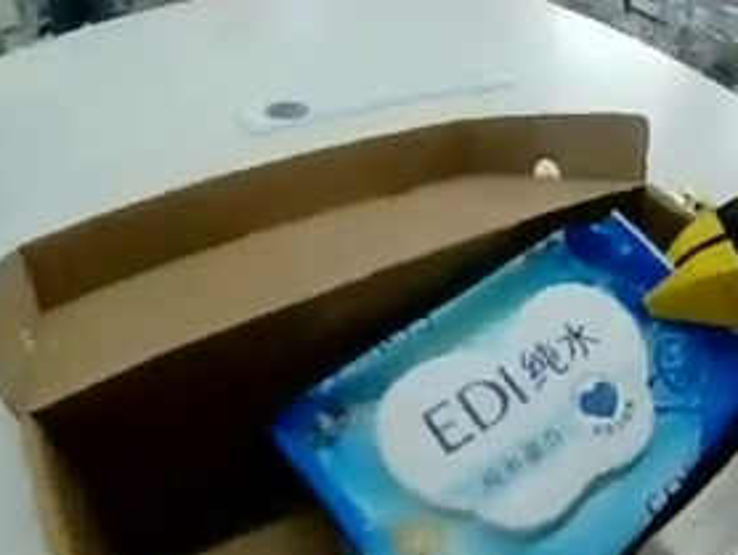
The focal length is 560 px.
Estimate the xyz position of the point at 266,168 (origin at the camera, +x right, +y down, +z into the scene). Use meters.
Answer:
(-0.059, -0.065, 0.325)

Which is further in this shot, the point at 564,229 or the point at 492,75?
the point at 492,75

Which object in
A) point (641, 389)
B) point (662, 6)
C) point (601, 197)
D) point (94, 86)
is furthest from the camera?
point (662, 6)

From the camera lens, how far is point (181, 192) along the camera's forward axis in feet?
0.99

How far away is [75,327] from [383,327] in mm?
133

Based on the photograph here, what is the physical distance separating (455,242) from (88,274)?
19.9 cm

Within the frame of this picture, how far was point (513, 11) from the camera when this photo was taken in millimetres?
879

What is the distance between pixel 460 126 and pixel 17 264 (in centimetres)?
29.5

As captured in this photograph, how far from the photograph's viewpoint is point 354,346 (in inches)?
8.23

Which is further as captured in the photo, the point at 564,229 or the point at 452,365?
the point at 564,229

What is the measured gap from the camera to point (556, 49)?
0.72 metres

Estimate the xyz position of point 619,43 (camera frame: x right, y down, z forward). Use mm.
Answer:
(415, -400, 809)

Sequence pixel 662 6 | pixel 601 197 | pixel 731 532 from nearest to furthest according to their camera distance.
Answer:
pixel 731 532 < pixel 601 197 < pixel 662 6

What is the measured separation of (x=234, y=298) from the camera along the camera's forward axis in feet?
0.67

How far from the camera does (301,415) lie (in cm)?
19.4

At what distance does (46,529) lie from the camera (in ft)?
0.38

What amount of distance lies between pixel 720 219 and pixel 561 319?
0.09 m

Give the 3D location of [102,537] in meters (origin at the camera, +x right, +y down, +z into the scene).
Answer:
(-0.090, 0.086, 0.159)

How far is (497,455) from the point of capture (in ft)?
0.58

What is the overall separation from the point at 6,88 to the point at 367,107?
1.654 ft

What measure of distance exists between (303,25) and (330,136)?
36.7 centimetres

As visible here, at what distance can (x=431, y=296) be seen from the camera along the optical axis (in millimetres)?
218

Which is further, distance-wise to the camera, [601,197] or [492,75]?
[492,75]
